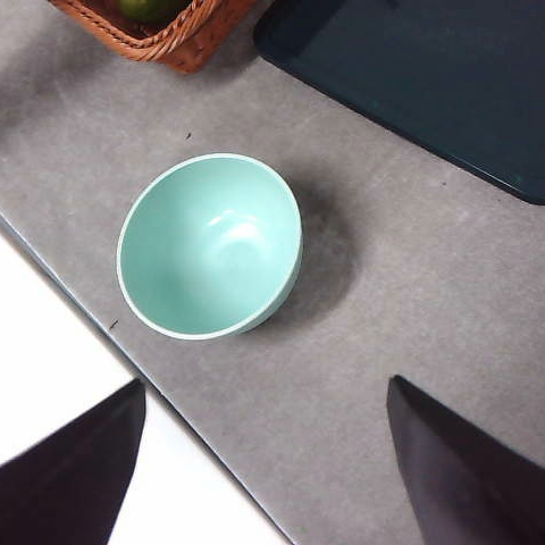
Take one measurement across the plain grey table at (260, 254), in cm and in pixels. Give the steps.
Physical span ≈ 32.1 cm
Endpoints: (260, 59), (260, 503)
Span in the image = 503 − 59 = 444 px
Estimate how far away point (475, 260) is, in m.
0.31
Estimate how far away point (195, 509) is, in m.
0.32
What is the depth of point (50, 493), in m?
0.08
